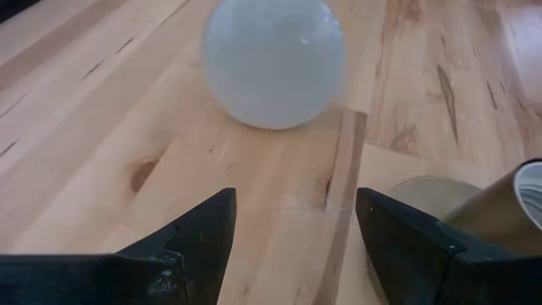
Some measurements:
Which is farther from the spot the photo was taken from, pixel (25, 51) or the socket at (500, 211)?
That would be pixel (25, 51).

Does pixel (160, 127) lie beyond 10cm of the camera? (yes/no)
yes

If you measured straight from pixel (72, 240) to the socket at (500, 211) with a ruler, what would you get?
Around 21.0cm.

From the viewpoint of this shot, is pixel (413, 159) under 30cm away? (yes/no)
yes

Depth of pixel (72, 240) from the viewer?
Roughly 15.5cm.

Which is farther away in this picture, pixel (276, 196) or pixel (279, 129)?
Pixel (279, 129) is the more distant one.

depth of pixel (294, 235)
16.4cm.

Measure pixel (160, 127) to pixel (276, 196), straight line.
Best guess: 10.3cm.

